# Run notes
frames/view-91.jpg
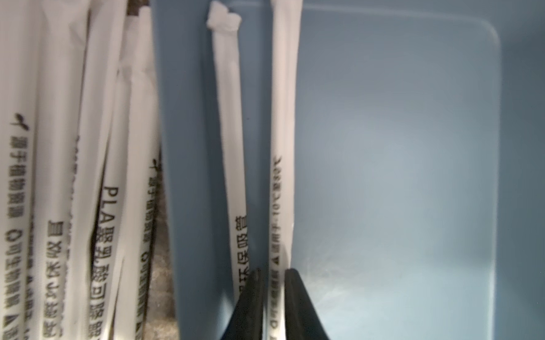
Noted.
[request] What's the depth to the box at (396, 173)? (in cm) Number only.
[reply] 10.3
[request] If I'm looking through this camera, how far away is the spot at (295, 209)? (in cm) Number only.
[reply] 9.9
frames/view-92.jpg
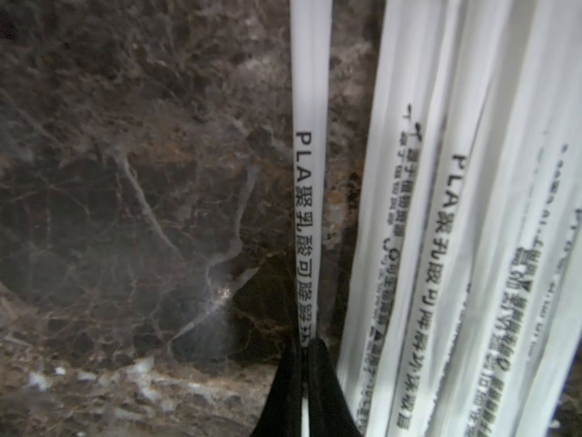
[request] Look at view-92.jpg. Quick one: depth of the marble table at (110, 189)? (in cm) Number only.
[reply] 8.6
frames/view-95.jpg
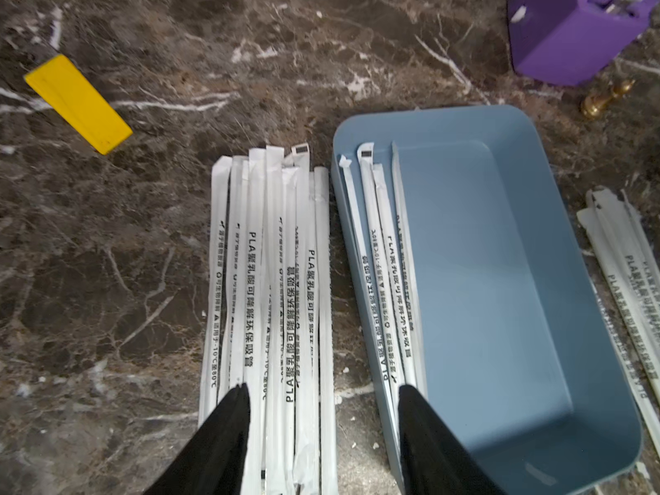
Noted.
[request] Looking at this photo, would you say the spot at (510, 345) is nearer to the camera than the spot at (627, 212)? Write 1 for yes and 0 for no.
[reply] 1
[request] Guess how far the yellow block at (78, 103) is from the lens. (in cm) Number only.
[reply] 18.9
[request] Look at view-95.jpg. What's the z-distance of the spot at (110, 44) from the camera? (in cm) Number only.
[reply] 22.6
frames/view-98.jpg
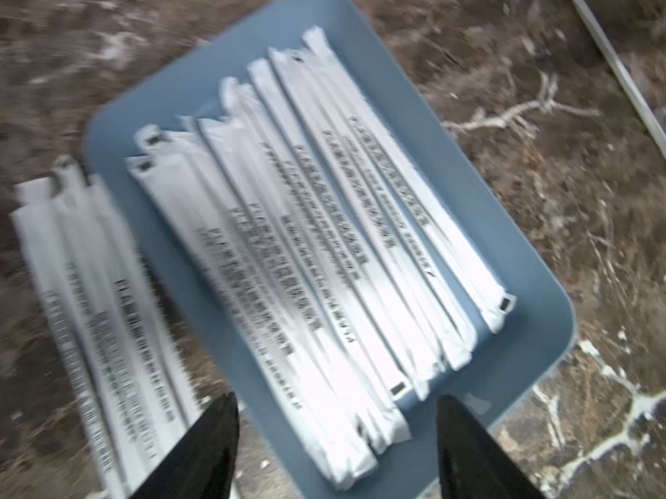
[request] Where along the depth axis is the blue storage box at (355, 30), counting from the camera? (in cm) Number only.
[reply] 20.4
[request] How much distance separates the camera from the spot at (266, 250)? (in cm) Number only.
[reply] 21.2
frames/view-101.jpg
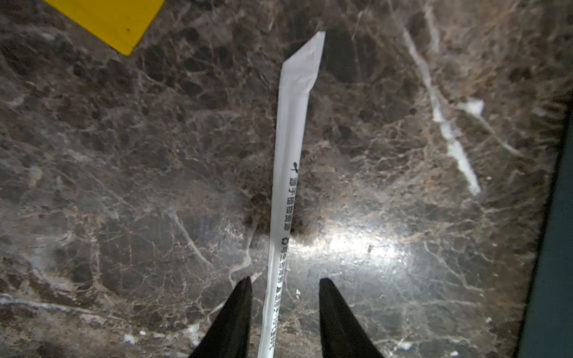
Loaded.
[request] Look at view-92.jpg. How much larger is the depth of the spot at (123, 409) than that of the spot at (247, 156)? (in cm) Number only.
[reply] 2.4
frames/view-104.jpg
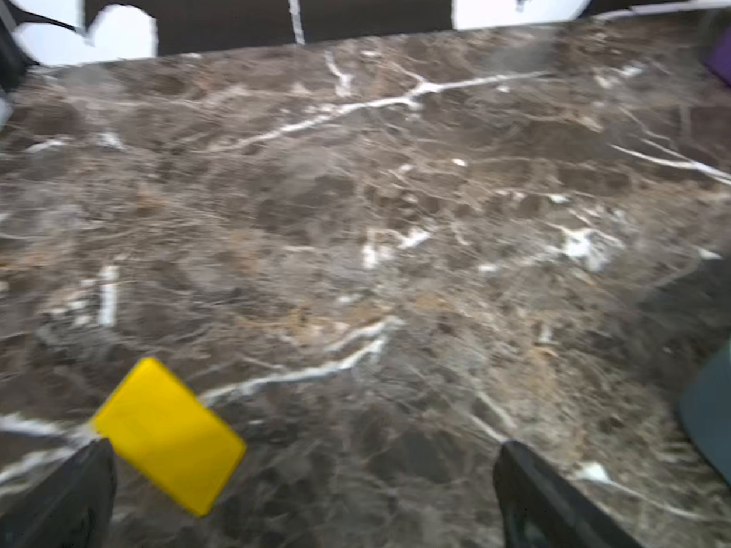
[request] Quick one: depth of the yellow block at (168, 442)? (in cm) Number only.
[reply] 14.5
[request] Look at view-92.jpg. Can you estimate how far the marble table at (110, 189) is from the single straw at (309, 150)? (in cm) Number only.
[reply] 6.9
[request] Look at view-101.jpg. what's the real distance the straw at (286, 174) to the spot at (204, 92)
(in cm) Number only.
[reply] 5.1
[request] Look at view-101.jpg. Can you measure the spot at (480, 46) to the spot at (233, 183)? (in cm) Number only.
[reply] 12.2
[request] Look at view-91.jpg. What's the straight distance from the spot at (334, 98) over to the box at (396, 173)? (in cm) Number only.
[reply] 4.7
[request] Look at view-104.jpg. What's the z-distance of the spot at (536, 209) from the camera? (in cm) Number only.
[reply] 25.7
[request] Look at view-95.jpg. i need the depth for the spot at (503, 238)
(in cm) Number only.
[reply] 26.5
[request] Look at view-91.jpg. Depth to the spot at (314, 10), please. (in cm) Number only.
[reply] 8.9
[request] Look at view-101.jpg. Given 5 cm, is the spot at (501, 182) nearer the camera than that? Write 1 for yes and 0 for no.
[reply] 0
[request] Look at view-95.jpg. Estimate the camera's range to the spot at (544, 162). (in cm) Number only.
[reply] 24.6
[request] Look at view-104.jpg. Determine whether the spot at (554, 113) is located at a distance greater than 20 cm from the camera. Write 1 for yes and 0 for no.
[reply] 1
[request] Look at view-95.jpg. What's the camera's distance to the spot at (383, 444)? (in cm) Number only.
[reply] 21.2
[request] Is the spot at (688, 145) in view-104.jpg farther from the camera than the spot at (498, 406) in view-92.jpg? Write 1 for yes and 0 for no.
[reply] 1
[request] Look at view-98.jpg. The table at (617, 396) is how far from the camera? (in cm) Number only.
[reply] 23.4
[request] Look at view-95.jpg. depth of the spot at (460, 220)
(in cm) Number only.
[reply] 25.9
